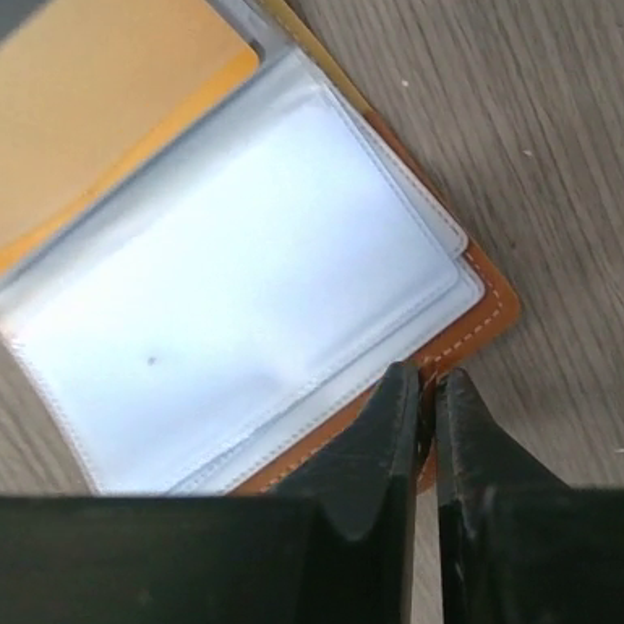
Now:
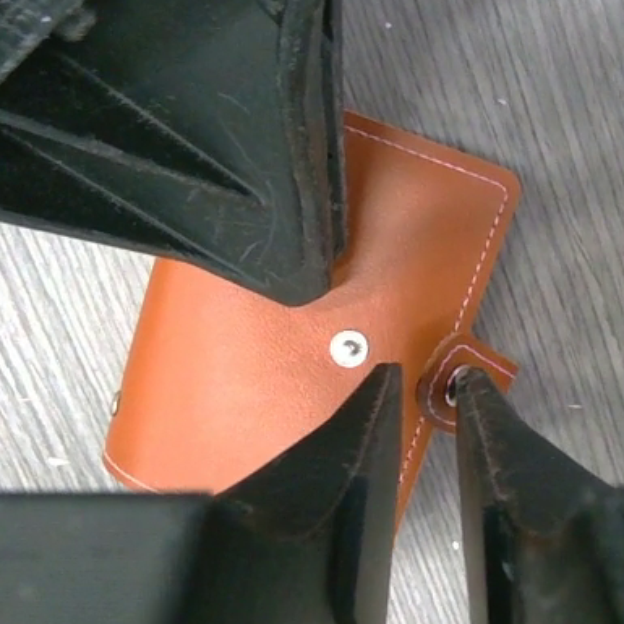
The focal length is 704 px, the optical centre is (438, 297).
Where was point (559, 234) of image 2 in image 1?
[595, 282]
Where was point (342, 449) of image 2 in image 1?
on the gripper
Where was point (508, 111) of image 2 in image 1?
[534, 162]
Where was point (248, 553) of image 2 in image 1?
on the gripper
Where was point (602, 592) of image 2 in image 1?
on the gripper
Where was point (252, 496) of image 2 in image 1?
on the gripper
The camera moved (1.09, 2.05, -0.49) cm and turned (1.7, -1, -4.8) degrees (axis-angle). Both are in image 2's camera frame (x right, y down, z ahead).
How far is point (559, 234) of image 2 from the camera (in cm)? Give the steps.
Match in image 1: (595, 282)
Lens distortion: small
Without the rotation = (595, 282) rotated by (-1.7, 1, 4.8) degrees = (608, 317)
Parallax in y = 317 − 234 = 83 px
Pixels from centre = 317 − 297 = 20 px
Depth = (focal length × move down − pixels from centre × move ahead) ÷ parallax = (704 × 2.05 − 20 × (-0.49)) ÷ 83 = (1443.2 − (-9.8)) ÷ 83 = 1453 ÷ 83 = 17.5 cm
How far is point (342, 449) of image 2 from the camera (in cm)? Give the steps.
Match in image 1: it moves with the camera, so can't triangulate
Depth by eye ≈ 9.6 cm
